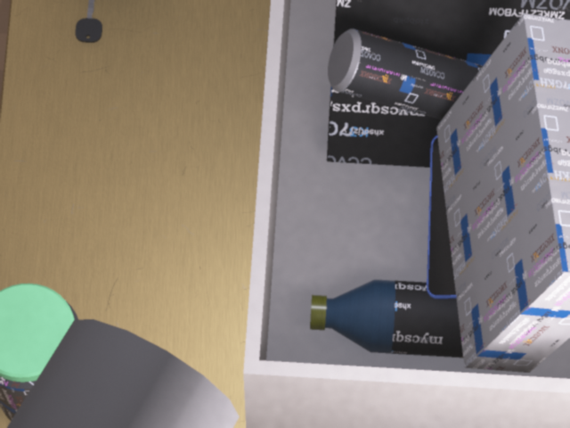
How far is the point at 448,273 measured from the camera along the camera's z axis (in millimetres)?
1386

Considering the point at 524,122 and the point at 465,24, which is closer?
the point at 524,122

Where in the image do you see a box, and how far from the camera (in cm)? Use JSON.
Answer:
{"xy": [512, 199], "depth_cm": 122.1}

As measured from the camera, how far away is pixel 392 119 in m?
1.456

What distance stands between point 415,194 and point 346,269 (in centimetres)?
9.8

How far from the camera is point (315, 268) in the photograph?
4.831 ft

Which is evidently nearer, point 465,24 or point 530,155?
point 530,155

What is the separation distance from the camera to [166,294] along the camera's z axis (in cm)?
146.4

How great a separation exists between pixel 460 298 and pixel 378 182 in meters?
0.240

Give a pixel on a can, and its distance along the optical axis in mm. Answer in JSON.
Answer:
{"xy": [397, 73], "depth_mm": 1344}

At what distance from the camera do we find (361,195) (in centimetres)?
150.3

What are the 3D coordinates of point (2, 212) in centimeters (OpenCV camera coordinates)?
(-25.7, -0.1, 149.6)

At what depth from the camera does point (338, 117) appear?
145.7 centimetres

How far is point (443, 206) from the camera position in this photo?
1400 millimetres

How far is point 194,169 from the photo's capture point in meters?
1.515

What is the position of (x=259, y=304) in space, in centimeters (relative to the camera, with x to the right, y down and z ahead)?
(-1.9, 6.7, 122.6)

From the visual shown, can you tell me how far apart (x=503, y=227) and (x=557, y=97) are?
10.5 centimetres

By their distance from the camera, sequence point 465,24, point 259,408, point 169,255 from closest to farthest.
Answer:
point 259,408, point 465,24, point 169,255

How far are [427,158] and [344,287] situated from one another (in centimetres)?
13.9
